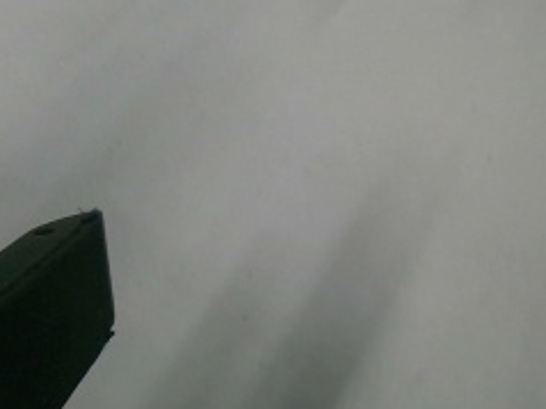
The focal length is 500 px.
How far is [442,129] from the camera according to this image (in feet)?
0.60

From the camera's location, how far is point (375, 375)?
15.2cm

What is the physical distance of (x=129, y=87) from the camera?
0.17m

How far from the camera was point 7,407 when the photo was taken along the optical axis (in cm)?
6.6

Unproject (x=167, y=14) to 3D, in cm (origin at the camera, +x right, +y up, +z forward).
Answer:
(-3.8, 7.0, 18.3)

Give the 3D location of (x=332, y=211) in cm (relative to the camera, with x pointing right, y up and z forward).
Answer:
(2.0, -0.2, 16.7)

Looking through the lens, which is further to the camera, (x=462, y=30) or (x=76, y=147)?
(x=462, y=30)

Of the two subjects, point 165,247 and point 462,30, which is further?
point 462,30

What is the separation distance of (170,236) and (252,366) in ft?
0.15

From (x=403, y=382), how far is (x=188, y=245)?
79 mm

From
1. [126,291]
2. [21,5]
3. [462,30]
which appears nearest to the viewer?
[126,291]

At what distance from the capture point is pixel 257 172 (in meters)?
0.17

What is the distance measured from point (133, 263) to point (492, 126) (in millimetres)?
141

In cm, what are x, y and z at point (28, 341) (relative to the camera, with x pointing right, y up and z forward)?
(-3.3, -1.9, 7.0)

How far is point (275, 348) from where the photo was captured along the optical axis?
0.15m

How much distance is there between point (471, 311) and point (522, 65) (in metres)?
0.11

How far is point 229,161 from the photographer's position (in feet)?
0.55

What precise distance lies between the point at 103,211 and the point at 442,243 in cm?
11.2

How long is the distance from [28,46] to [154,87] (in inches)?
1.71

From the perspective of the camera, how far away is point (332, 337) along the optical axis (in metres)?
0.15

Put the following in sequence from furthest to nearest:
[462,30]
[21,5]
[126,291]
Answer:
[462,30] → [21,5] → [126,291]

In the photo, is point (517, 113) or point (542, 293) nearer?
point (542, 293)

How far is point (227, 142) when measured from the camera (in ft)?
0.56
